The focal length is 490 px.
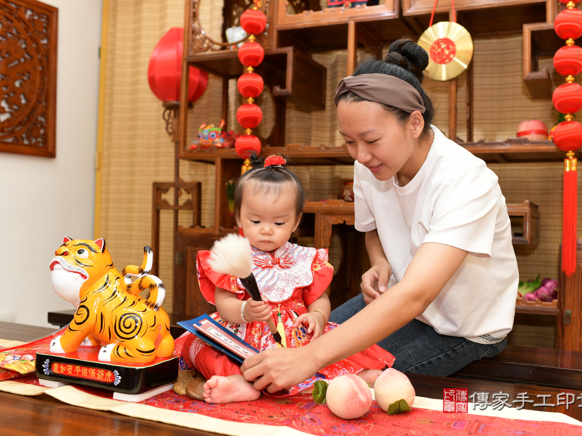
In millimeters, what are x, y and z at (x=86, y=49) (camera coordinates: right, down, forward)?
(-1515, -1253, 3666)

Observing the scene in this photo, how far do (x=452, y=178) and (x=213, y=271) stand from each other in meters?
0.64

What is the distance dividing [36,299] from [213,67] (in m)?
1.98

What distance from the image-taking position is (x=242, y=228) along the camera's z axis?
4.21ft

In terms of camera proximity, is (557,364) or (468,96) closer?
(557,364)

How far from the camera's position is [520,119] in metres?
2.74

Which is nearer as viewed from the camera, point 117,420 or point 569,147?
point 117,420

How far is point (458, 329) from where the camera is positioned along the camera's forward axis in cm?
139

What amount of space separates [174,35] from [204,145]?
2.70 feet

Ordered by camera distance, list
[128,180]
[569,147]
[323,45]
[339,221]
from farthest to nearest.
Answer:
1. [128,180]
2. [323,45]
3. [339,221]
4. [569,147]

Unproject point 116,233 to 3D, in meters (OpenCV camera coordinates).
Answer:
(-1.34, 0.12, 3.79)

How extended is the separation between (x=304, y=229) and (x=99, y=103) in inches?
82.0

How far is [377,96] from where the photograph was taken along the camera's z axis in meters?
1.14

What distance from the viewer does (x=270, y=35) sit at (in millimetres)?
2685

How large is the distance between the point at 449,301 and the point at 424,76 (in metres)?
0.80

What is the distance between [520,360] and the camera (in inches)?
57.7

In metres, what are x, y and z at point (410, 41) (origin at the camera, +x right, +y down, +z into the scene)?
(0.31, -0.46, 1.28)

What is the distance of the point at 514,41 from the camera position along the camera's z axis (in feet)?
8.96

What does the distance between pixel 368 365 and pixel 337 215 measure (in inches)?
56.5

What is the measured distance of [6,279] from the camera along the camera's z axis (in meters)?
3.20

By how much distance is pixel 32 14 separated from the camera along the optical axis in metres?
3.25

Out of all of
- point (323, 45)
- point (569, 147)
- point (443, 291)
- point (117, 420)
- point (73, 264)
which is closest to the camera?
point (117, 420)

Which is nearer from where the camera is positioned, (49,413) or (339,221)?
(49,413)
